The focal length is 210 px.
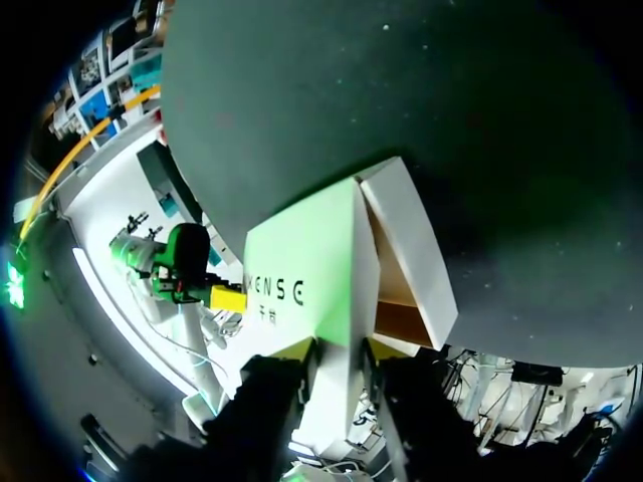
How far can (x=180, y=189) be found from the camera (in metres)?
0.957

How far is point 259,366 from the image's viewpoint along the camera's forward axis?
0.244 ft

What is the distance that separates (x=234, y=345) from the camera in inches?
103.58

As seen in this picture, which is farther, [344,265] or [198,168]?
[198,168]

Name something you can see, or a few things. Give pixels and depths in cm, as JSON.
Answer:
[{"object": "lid", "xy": [410, 246], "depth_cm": 11.2}]

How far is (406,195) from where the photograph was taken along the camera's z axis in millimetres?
110

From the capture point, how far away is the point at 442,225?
0.392 feet

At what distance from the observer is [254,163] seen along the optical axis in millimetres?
215

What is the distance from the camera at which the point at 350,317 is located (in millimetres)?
100

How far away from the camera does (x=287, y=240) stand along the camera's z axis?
0.491ft

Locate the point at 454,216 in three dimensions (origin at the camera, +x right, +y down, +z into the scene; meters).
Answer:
(0.071, -0.024, 0.110)

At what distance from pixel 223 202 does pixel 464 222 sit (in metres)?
0.436

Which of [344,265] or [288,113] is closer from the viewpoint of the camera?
[344,265]

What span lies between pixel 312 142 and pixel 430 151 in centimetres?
8.9

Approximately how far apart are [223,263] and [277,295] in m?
3.050

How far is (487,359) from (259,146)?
1.152 m

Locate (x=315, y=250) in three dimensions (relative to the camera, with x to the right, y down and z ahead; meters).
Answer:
(-0.011, -0.004, 0.121)

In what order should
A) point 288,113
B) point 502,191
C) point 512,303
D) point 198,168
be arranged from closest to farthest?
point 502,191
point 512,303
point 288,113
point 198,168
